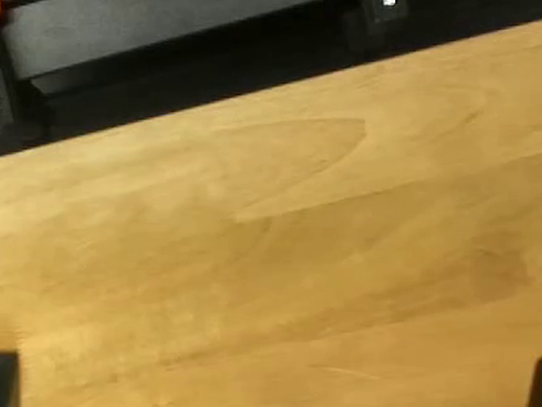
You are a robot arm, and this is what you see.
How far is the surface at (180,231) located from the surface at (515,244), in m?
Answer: Best guess: 0.188 meters.
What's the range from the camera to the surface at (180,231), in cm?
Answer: About 55.8 centimeters.
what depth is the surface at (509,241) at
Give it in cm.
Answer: Roughly 56.8 centimeters from the viewpoint.
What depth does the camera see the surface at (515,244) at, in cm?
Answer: About 56.8 centimeters from the camera.
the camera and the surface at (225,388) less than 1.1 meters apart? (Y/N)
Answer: Y
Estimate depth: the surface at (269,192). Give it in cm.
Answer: I'd say 56.0 centimeters.
